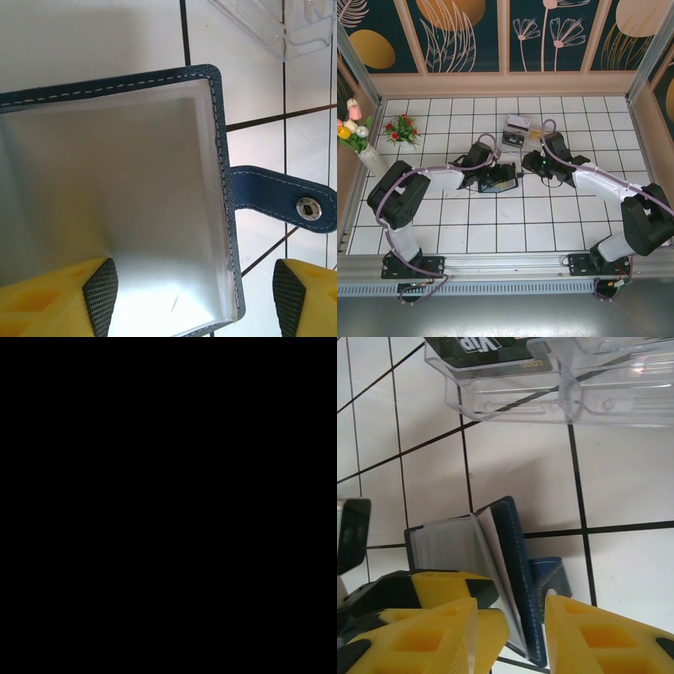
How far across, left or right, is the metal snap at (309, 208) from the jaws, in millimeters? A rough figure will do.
right: 43
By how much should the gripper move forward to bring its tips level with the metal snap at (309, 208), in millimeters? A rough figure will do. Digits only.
18
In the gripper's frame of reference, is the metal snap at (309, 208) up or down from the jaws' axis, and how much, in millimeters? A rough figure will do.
up: 13
